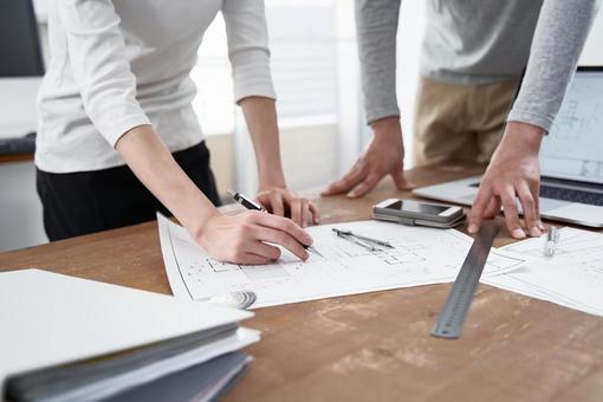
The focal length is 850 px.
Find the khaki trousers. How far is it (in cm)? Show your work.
Location: (459, 121)
Endpoints: (414, 142), (514, 90)
Size in pixels = √((514 − 414)² + (142 − 90)²) = 113 px
Real size ≈ 25.5 cm
Depth = focal length × real size / size in pixels = 850 × 25.5 / 113 = 191.8 cm
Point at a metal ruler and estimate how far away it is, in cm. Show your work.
Location: (465, 285)
Endpoints: (442, 337), (492, 224)
Size in pixels = √((492 − 442)² + (337 − 224)²) = 124 px
Real size ≈ 15.6 cm
Depth = focal length × real size / size in pixels = 850 × 15.6 / 124 = 106.9 cm
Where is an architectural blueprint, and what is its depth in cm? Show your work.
Location: (328, 268)
Endpoints: (168, 272), (519, 258)
Size in pixels = √((519 − 168)² + (272 − 258)²) = 351 px
Real size ≈ 47.7 cm
Depth = focal length × real size / size in pixels = 850 × 47.7 / 351 = 115.5 cm
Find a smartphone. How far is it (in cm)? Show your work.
Location: (416, 211)
Endpoints: (373, 208), (464, 214)
Size in pixels = √((464 − 373)² + (214 − 208)²) = 91 px
Real size ≈ 14.7 cm
Depth = focal length × real size / size in pixels = 850 × 14.7 / 91 = 137.3 cm
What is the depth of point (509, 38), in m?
1.690
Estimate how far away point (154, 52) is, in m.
1.435
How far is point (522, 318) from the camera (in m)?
1.004
